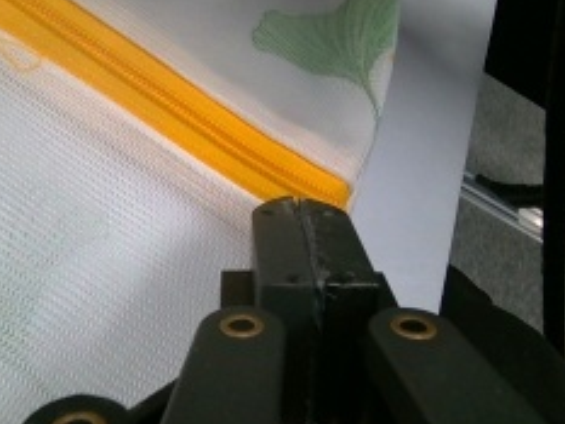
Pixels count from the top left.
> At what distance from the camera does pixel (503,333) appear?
Maybe 19.3 cm.
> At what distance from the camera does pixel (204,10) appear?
Maybe 14.4 cm.
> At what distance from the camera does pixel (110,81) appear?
Maybe 11.9 cm.
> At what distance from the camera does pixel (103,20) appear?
Maybe 12.5 cm.
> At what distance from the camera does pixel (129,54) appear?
Maybe 12.3 cm.
